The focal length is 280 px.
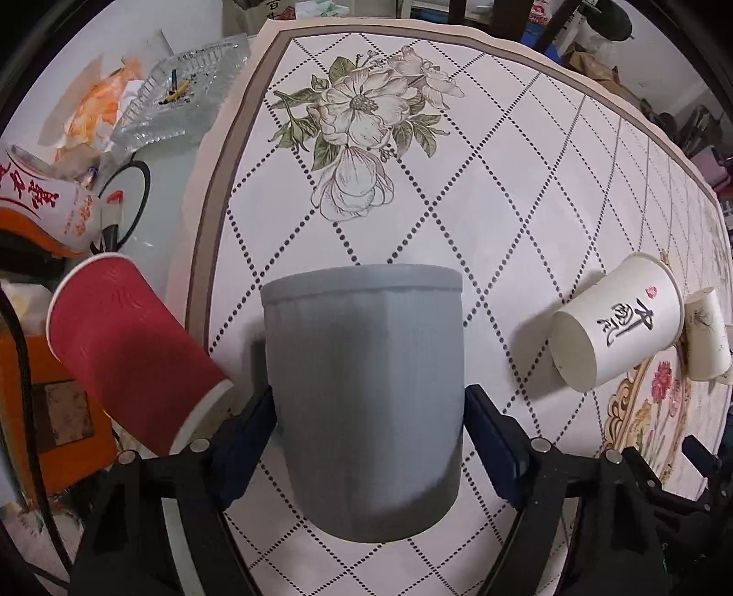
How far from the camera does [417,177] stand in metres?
0.165

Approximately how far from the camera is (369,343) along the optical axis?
8.1cm

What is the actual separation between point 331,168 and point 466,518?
0.840 feet

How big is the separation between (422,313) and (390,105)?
176mm

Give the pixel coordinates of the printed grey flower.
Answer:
(362, 133)

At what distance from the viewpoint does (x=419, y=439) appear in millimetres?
84

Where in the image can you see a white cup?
[619, 321]

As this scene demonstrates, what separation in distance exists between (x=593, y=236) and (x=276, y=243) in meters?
0.235

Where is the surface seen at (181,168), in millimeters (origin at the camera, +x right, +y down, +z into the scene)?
(-153, -116, 170)

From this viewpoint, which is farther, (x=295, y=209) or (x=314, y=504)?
(x=295, y=209)

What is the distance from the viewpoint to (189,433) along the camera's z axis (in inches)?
3.86

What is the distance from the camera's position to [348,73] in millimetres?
172

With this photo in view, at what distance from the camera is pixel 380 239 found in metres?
0.162

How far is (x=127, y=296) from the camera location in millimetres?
106

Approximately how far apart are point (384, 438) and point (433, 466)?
24mm

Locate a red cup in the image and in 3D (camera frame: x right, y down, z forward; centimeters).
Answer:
(128, 358), at (-11.2, 2.2, 9.4)

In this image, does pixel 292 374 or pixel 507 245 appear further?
pixel 507 245

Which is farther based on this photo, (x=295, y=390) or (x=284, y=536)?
(x=284, y=536)

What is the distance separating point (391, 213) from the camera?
16.3cm

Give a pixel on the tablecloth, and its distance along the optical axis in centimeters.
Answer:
(321,257), 16.1 centimeters

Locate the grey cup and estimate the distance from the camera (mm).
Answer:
(367,404), 81 mm

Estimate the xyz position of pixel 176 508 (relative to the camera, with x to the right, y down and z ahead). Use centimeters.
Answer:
(-16.3, 16.7, 15.1)
